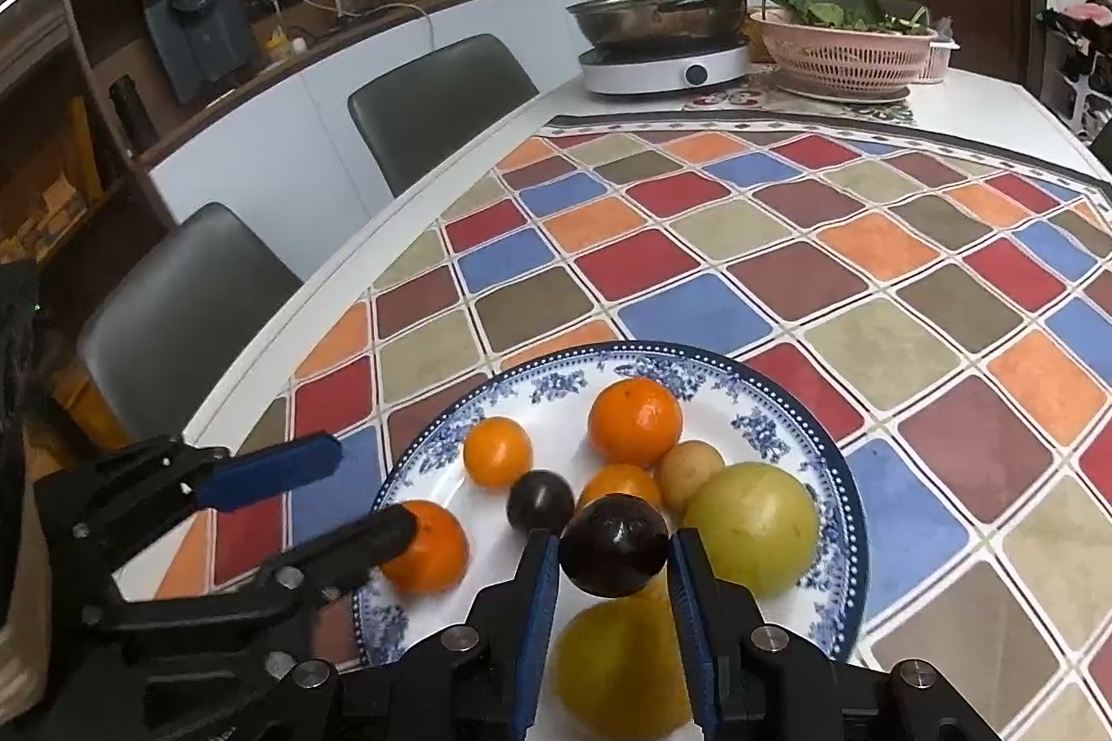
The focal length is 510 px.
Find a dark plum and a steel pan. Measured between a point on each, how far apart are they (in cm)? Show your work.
Dark plum: pixel (540, 500), depth: about 19.3 cm
Steel pan: pixel (661, 17), depth: about 47.4 cm
Gap in the image plane: about 51.8 cm
Depth gap = 47.4 - 19.3 = 28.1 cm
Straight-line distance = sqrt(gap in the image plane^2 + depth gap^2) = sqrt(51.8^2 + 28.1^2) = 58.9 cm
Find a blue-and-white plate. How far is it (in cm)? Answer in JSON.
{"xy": [838, 500], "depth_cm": 18.0}
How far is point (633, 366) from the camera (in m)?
0.251
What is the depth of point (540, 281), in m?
0.338
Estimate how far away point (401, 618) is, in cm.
18.7
